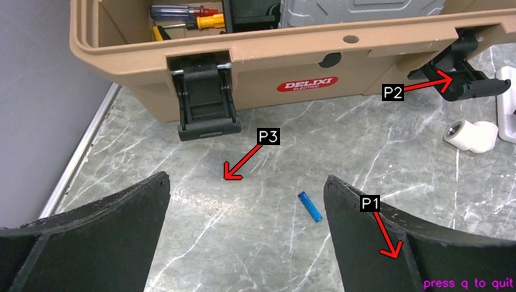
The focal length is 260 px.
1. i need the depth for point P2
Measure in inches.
10.3 inches
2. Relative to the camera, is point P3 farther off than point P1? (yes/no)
yes
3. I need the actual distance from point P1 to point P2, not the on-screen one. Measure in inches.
10.4 inches
